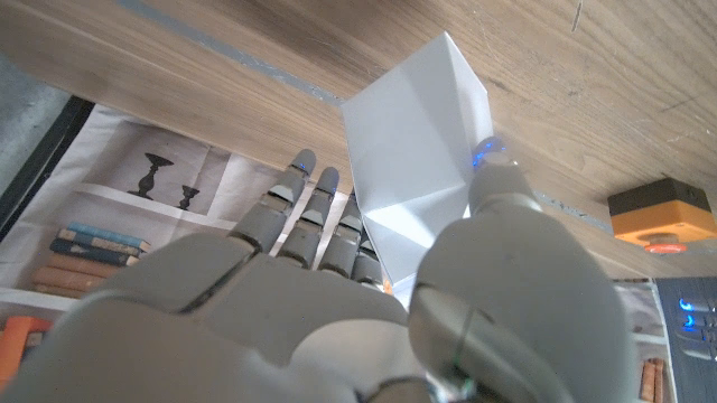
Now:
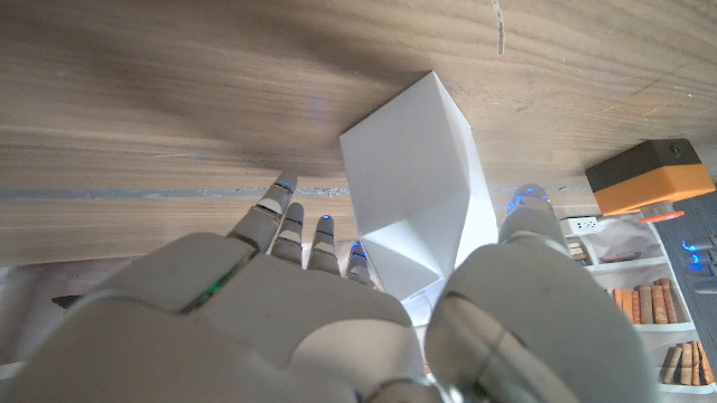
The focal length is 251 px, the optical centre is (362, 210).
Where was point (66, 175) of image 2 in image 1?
[245, 33]
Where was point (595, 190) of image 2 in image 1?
[613, 216]
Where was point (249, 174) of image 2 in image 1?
[354, 83]
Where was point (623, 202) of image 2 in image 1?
[635, 226]
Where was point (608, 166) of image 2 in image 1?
[630, 194]
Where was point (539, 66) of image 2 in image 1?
[596, 53]
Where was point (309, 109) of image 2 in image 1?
[429, 33]
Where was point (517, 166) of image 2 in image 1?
[552, 163]
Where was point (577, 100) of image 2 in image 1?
[617, 100]
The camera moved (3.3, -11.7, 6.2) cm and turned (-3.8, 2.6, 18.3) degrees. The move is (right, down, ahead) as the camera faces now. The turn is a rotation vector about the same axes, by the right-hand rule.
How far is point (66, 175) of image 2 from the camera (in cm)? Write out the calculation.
Same point in image 1: (245, 33)
Lens distortion: small, but non-square pixels can throw off triangulation
Estimated depth ≈ 18.6 cm
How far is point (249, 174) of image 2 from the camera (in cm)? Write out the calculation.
Same point in image 1: (354, 83)
Lens distortion: small, but non-square pixels can throw off triangulation
Estimated depth ≈ 22.5 cm
